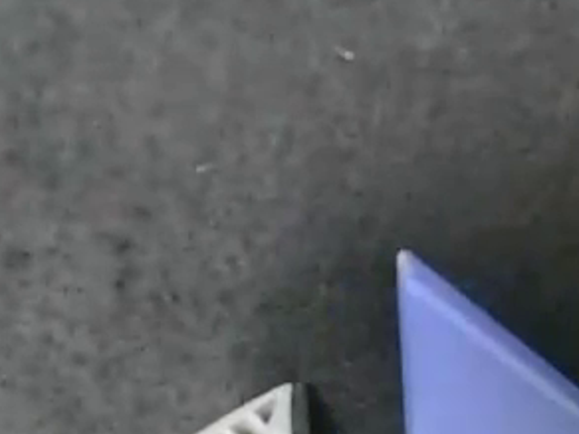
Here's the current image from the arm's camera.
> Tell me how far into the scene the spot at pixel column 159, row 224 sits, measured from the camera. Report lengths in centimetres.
10.4
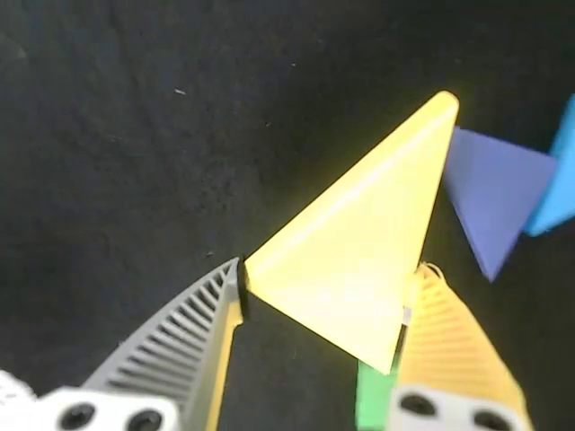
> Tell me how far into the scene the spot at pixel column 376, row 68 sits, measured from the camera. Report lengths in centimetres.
13.1
